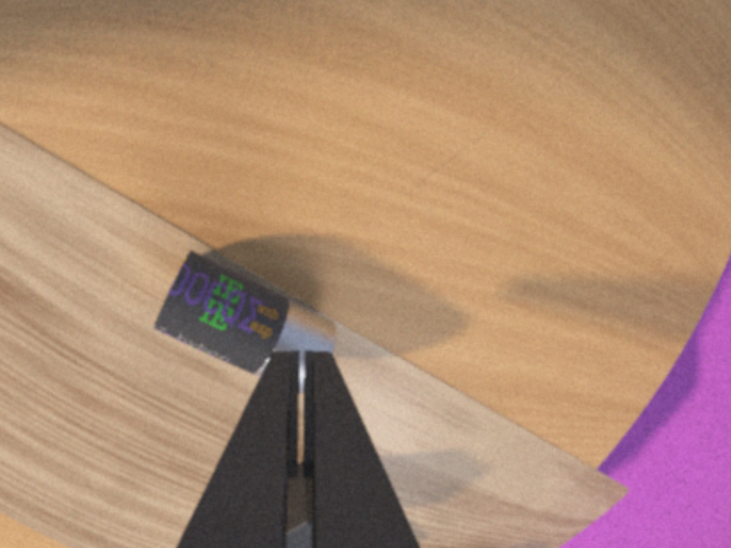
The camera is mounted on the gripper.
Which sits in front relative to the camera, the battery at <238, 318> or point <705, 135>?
The battery at <238, 318>.
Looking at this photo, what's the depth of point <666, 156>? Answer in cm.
13.7 cm.
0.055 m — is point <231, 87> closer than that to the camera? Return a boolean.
False
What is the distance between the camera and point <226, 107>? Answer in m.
0.103 m.
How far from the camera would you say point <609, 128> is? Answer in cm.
12.8 cm.
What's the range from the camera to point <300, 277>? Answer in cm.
12.9 cm.
